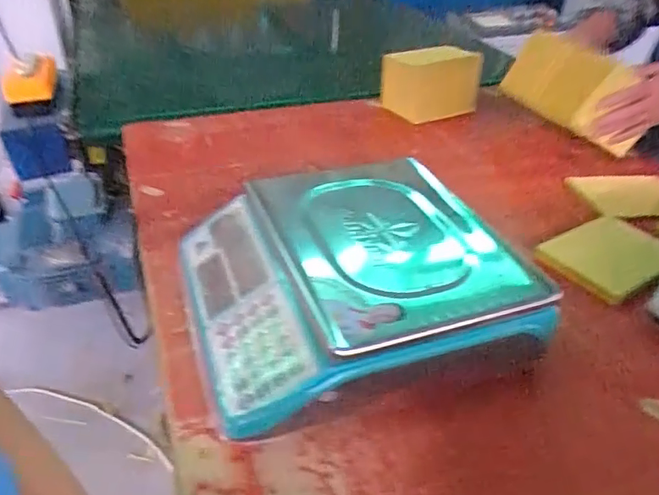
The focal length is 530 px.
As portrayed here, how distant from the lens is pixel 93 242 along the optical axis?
142.5 cm

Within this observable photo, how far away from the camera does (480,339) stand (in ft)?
1.559

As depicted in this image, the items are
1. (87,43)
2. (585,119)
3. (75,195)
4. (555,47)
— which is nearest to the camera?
(585,119)

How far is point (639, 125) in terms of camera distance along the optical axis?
90.6 centimetres

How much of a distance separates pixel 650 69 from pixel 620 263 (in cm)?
35.9

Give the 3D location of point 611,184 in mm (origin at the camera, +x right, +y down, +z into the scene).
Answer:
(458, -103, 859)

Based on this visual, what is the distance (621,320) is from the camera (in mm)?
612

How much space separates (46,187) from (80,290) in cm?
29.4

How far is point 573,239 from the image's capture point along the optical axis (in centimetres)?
73.5

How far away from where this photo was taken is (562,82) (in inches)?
42.10

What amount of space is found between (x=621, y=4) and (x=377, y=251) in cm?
90.6

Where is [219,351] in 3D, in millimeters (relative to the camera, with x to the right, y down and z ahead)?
(-104, 98, 501)

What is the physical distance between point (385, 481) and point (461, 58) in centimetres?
95.5

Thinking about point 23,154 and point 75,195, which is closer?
point 23,154

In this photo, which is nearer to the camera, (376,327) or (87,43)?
(376,327)

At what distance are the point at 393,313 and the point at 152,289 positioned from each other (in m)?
0.353

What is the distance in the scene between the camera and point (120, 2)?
178.9cm

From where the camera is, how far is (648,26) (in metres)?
1.153

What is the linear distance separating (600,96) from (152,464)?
1.308m

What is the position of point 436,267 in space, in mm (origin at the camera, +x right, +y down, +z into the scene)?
(114, 21, 561)

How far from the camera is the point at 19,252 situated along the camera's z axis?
1.439 meters

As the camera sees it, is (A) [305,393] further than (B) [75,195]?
No

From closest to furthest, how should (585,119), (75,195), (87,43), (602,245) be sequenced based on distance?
1. (602,245)
2. (585,119)
3. (75,195)
4. (87,43)
